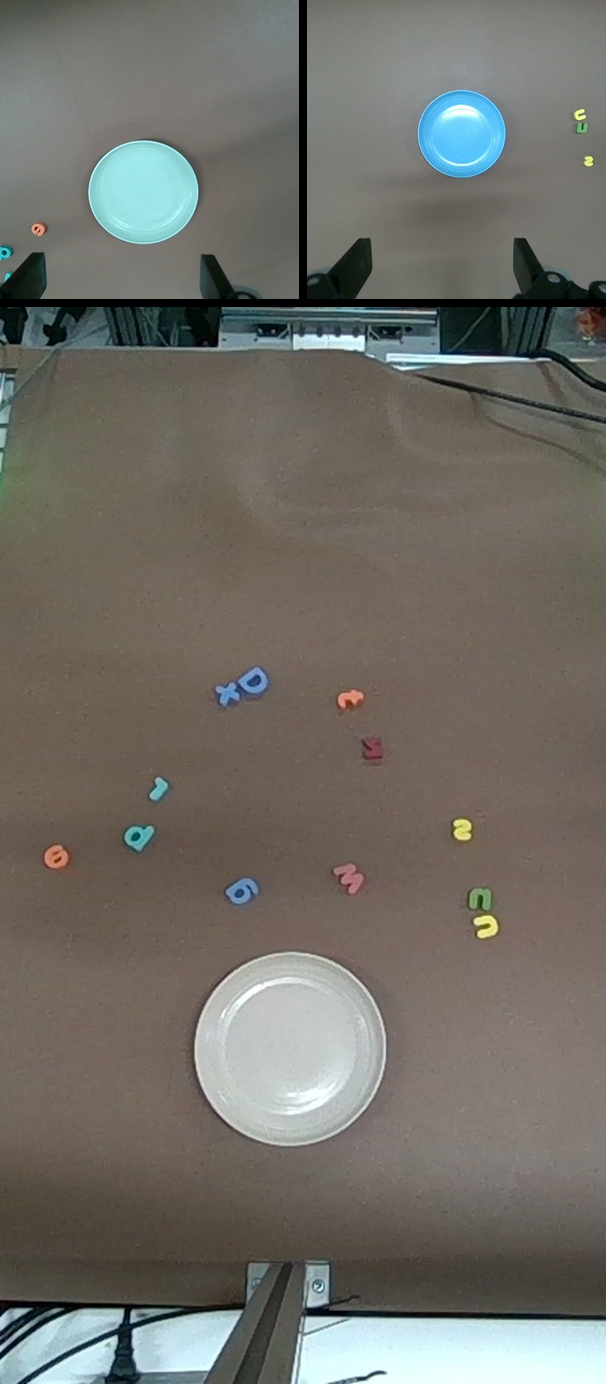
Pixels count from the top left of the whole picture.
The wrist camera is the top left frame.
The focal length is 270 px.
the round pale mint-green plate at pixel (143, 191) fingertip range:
13.2 inches.
